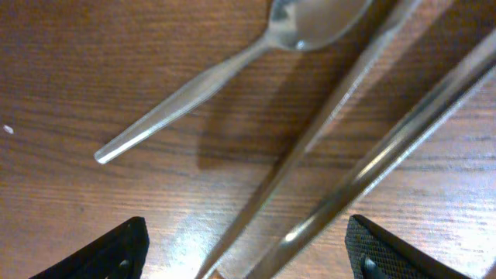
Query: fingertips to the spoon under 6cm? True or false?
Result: false
